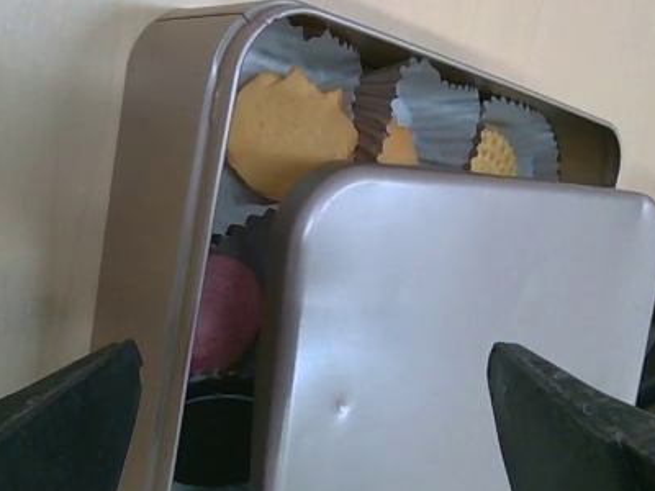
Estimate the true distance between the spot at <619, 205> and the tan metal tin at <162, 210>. 0.160 m
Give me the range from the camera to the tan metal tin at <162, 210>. 0.164 m
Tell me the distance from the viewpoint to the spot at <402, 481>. 0.193 m
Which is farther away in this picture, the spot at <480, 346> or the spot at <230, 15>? the spot at <480, 346>
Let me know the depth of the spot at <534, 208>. 0.198 m
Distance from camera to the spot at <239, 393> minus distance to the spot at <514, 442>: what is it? 0.056 m
